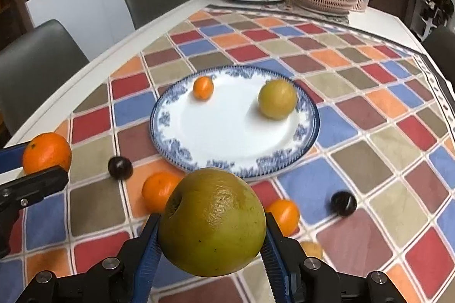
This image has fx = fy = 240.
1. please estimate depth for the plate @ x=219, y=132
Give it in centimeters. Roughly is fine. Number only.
29
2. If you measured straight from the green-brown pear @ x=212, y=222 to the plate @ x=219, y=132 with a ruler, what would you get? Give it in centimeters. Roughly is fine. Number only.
21
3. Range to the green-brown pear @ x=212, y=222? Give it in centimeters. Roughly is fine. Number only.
8
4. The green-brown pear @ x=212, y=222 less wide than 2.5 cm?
No
